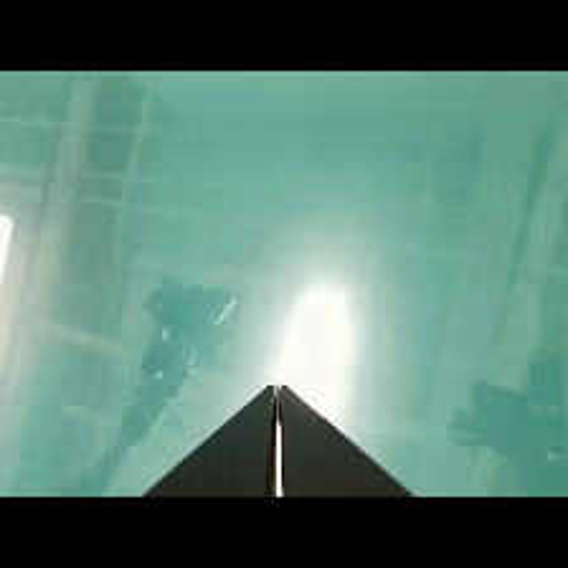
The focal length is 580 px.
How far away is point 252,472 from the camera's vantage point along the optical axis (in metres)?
0.11

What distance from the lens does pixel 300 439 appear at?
13.6cm

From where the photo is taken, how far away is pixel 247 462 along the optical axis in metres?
0.12

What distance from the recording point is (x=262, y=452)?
4.79 inches

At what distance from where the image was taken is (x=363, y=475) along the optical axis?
11.5cm

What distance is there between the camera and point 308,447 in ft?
0.43
